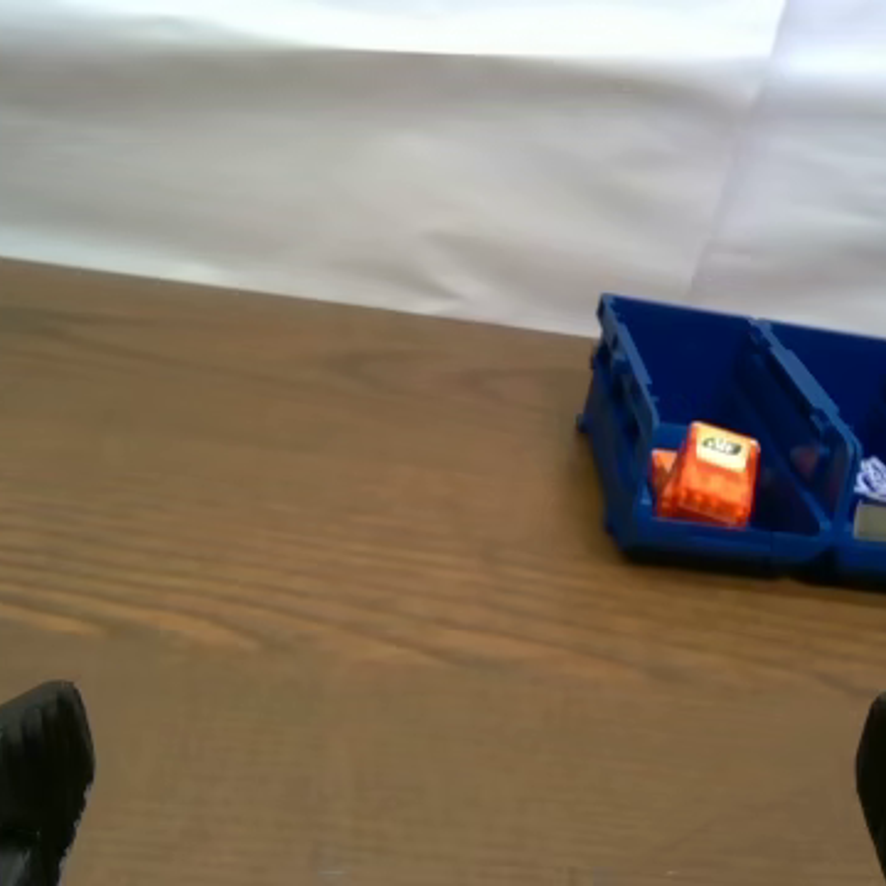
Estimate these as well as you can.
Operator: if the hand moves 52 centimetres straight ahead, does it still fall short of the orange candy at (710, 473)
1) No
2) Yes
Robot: 1)
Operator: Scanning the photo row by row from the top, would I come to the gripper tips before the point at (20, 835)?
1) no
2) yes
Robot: 2)
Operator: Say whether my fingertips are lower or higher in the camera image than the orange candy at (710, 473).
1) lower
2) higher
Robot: 1)
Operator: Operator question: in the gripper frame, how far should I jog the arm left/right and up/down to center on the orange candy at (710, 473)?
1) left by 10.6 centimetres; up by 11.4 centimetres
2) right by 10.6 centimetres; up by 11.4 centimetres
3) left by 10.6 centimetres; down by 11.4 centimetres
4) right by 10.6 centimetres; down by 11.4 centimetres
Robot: 4)
